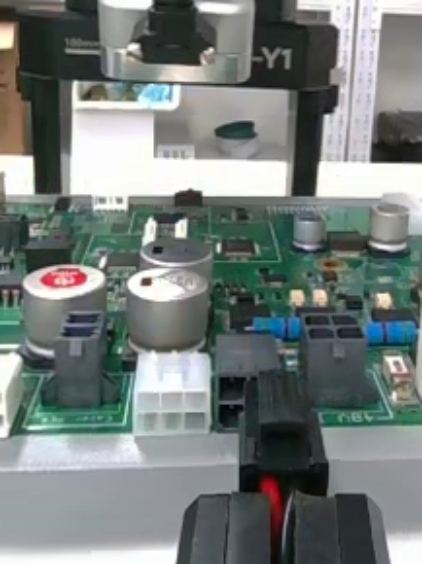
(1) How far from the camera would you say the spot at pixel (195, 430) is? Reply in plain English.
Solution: The camera is separated from the spot at pixel (195, 430) by 151 millimeters.
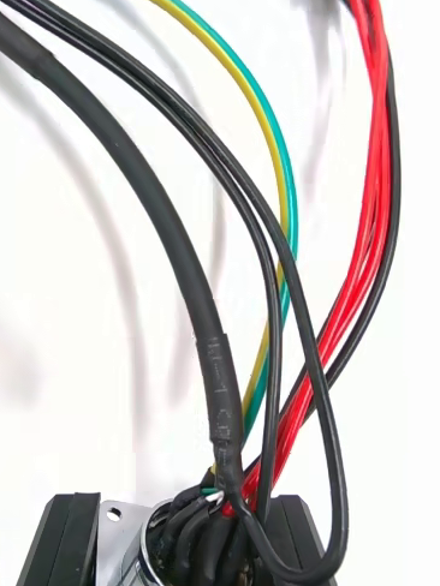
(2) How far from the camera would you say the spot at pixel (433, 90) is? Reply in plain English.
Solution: The camera is separated from the spot at pixel (433, 90) by 122 millimeters.
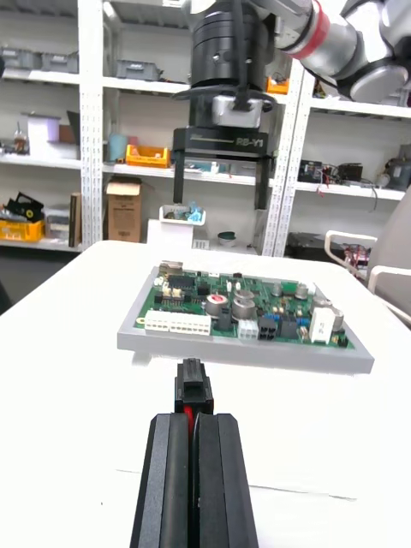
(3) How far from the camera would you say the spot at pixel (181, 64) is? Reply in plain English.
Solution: The camera is separated from the spot at pixel (181, 64) by 2449 millimeters.
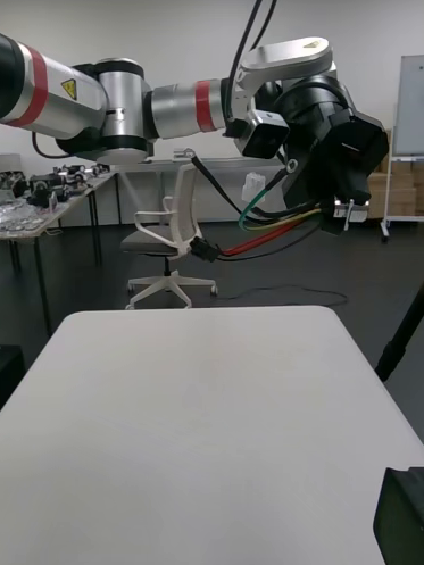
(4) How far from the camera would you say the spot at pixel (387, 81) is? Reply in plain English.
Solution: The camera is separated from the spot at pixel (387, 81) by 4338 millimeters.
